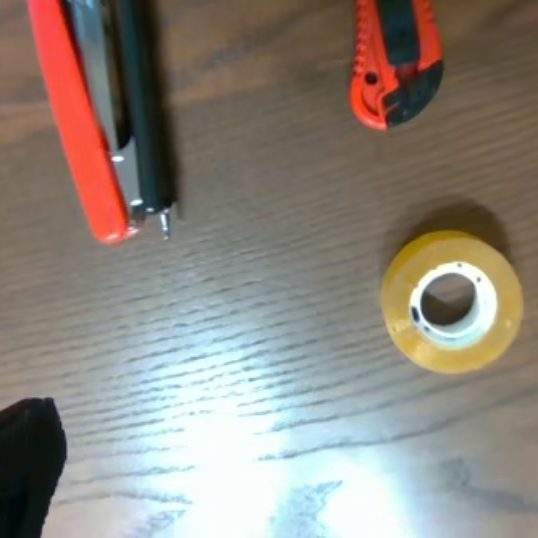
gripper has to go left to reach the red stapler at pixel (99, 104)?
Yep.
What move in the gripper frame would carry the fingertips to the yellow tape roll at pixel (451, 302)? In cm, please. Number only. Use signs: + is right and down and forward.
(5.9, 4.5, 12.3)
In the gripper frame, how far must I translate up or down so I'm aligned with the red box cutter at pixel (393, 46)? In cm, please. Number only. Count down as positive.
-5.8
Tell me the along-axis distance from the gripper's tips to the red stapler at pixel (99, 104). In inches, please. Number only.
5.1
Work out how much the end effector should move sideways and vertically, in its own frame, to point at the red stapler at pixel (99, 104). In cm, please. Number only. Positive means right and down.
(-8.2, -3.7)
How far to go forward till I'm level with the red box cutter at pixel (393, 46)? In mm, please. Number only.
137
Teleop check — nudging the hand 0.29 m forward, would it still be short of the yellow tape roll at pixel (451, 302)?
Nope.
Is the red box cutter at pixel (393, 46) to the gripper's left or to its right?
right
